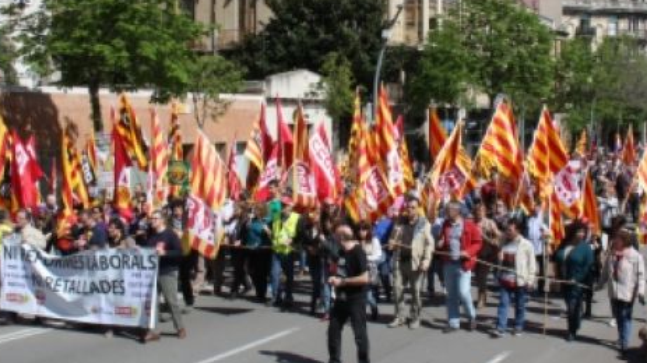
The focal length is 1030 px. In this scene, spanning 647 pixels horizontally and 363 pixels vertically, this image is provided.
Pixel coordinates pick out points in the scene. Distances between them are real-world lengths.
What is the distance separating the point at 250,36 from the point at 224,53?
316 centimetres

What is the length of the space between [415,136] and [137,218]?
1455 inches

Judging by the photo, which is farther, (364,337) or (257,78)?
(257,78)

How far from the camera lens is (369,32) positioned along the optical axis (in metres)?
47.6

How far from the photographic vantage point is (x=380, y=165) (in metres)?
19.1

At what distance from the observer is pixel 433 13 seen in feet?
179

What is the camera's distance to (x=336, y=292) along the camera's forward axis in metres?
11.3

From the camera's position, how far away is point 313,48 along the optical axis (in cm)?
4773

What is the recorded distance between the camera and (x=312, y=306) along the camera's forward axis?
15816mm

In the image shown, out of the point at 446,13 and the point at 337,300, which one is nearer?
the point at 337,300

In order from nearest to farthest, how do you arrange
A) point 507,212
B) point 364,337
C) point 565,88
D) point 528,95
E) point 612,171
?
point 364,337 < point 507,212 < point 612,171 < point 528,95 < point 565,88

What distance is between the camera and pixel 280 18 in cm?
4835

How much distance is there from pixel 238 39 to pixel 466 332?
1625 inches

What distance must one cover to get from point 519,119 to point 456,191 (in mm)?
31770

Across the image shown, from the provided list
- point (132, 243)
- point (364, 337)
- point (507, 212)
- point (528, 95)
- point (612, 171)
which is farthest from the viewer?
point (528, 95)

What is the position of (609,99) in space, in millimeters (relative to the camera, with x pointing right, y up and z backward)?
(19629, 5598, -70520)

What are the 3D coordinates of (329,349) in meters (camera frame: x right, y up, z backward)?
(0.06, -1.89, -11.53)

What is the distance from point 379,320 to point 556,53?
55.2m

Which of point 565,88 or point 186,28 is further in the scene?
point 565,88

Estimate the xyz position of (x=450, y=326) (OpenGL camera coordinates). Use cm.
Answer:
(177, -201, -1425)

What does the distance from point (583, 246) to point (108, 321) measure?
6.43 m

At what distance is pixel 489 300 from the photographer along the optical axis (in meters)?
17.0

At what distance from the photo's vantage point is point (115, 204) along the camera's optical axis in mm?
19889
